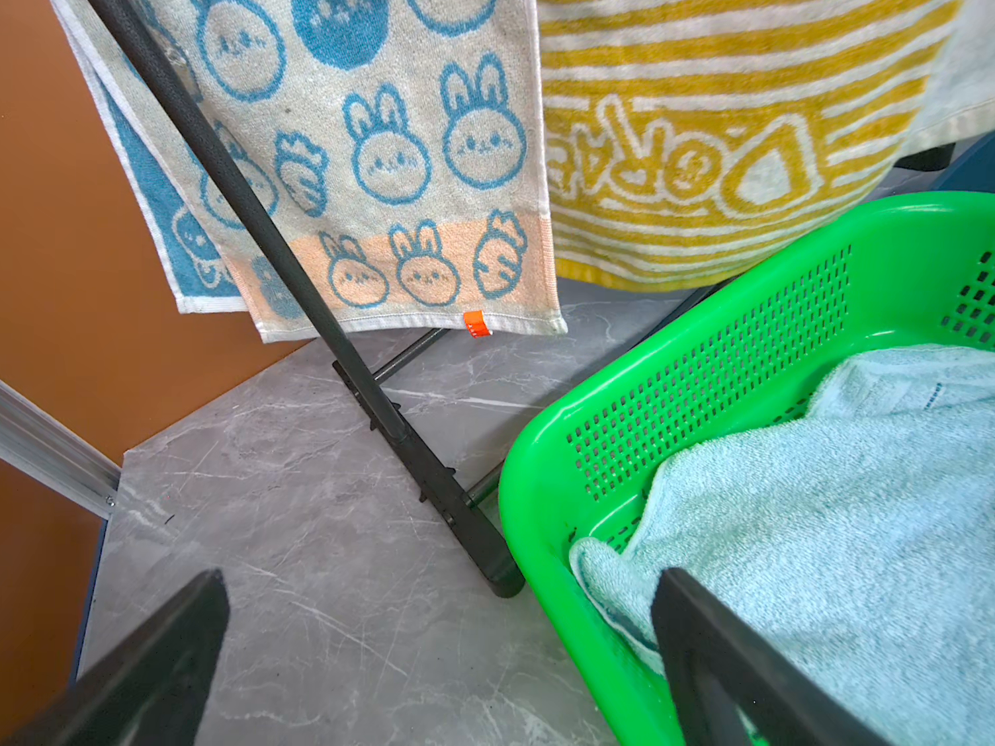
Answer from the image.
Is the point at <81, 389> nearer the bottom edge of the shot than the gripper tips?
no
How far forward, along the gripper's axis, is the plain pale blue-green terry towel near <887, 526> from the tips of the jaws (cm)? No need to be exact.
10 cm
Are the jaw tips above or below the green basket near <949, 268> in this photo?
below
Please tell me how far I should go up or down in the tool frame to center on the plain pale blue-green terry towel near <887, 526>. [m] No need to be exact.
0.09 m down
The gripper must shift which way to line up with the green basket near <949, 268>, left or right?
right
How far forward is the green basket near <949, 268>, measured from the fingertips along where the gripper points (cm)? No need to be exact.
23 cm
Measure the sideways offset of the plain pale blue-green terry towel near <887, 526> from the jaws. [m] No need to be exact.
0.22 m right
